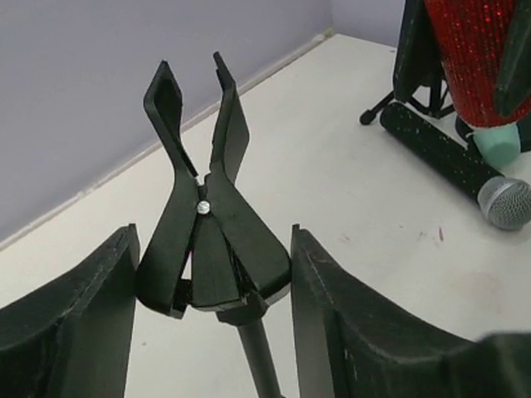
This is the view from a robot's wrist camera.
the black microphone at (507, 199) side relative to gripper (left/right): Right.
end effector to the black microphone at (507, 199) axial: 8 in.
